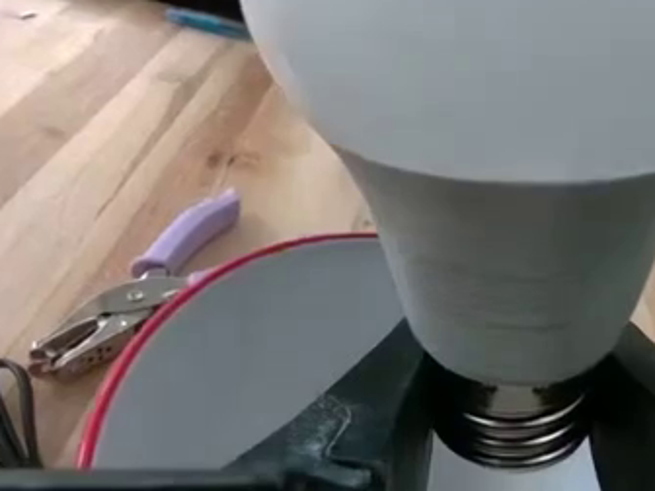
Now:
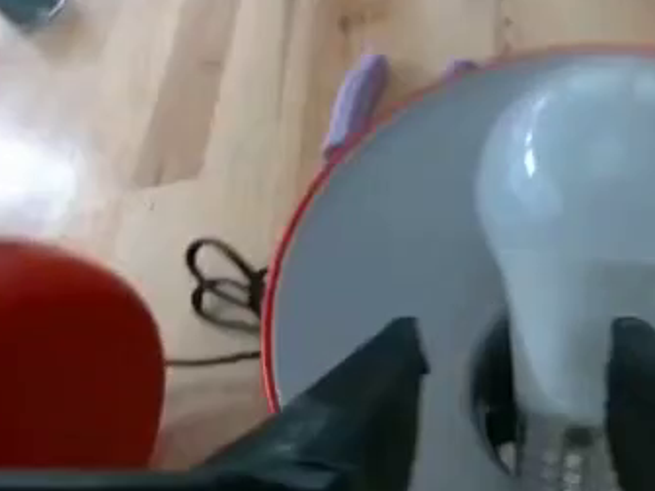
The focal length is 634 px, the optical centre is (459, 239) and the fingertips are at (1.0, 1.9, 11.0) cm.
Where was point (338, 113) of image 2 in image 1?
[169, 235]
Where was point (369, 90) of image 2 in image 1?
[214, 225]
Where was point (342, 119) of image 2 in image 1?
[171, 242]
